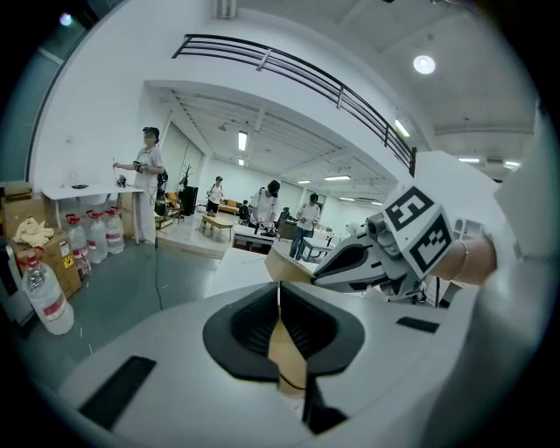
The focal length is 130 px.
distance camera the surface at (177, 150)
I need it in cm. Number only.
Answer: 296.1
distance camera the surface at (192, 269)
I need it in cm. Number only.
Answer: 147.6
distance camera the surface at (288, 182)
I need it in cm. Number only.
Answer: 492.7
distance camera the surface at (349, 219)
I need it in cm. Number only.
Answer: 493.5
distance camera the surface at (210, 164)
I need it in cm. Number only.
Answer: 466.1
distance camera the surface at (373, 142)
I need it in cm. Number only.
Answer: 197.7
